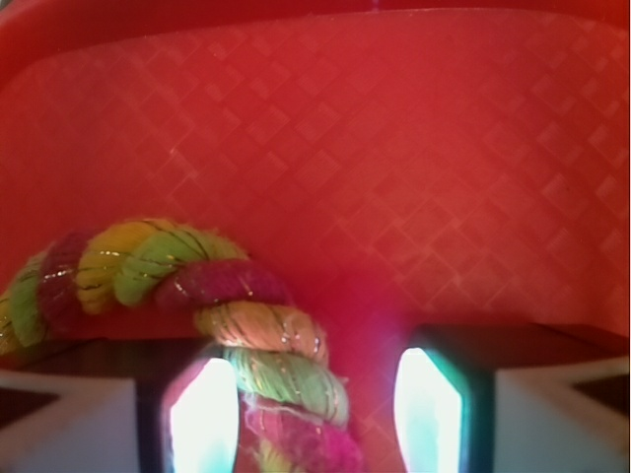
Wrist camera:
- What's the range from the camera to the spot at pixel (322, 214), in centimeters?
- 7.9 cm
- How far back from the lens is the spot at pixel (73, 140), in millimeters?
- 94 mm
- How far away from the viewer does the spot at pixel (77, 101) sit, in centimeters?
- 9.5 cm
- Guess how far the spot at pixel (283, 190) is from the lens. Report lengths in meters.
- 0.081 m
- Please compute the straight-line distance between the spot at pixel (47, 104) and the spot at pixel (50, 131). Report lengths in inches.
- 0.4 in
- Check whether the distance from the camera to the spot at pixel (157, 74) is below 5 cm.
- no
